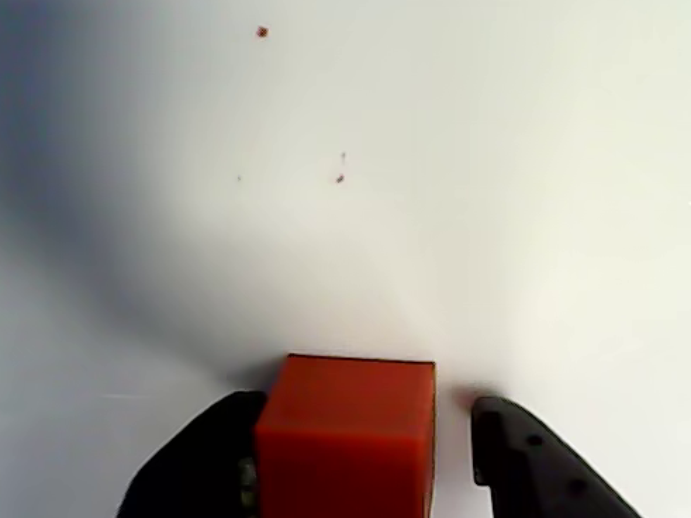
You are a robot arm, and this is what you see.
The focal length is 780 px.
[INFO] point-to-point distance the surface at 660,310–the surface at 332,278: 48 mm.
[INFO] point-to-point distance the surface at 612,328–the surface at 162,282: 66 mm.
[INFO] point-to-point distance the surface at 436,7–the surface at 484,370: 52 mm.
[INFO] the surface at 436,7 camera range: 96 mm.
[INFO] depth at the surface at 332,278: 109 mm.
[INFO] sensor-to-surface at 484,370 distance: 111 mm.
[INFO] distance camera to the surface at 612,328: 106 mm.
